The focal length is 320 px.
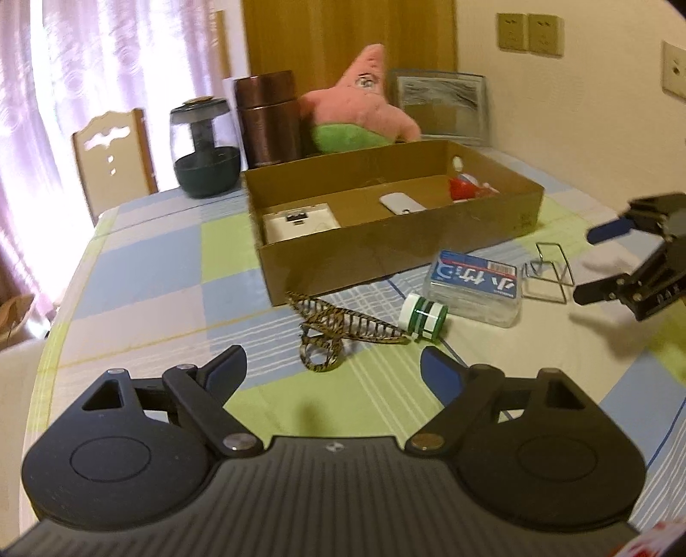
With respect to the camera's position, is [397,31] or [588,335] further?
[397,31]

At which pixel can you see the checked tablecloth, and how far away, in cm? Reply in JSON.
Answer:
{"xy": [142, 266], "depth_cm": 35.5}

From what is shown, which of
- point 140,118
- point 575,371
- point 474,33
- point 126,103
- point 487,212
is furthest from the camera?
point 126,103

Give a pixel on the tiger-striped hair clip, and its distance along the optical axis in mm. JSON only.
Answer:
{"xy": [338, 332], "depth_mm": 249}

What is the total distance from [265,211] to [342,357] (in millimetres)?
270

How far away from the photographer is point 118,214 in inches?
19.75

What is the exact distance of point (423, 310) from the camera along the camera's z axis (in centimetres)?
23.7

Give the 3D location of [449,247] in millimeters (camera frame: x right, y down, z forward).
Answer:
(117, -26, 316)

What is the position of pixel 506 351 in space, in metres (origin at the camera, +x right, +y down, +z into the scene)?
(0.137, 0.064, 0.225)

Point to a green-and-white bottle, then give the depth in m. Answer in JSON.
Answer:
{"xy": [422, 317], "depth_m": 0.236}

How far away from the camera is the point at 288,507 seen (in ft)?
0.138

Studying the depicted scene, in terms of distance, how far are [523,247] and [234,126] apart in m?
0.483

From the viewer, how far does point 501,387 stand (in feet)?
0.265

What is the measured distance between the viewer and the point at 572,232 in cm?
35.6

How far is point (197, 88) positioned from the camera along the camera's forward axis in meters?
1.119

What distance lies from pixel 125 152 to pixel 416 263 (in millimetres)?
1114

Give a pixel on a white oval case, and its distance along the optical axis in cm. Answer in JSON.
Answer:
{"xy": [401, 202], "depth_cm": 41.9}

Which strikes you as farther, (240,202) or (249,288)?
(240,202)

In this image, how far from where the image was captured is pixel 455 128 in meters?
0.625

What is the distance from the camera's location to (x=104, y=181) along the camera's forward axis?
3.169 ft

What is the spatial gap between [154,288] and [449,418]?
34.1 cm
